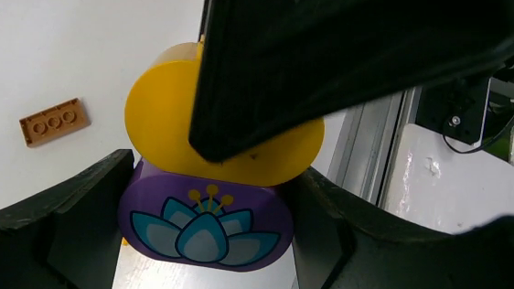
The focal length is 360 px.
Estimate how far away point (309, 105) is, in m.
0.09
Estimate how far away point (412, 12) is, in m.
0.07
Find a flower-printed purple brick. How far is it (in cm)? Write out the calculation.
Pixel: (176, 218)
Edges: (119, 203), (291, 240)
Size in pixels = √((291 − 119)² + (240 − 203)²) = 176 px
Physical size ≈ 6.1 cm
Distance from the camera = focal length × physical size / size in pixels = 360 × 6.1 / 176 = 12.5 cm
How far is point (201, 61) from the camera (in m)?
0.09
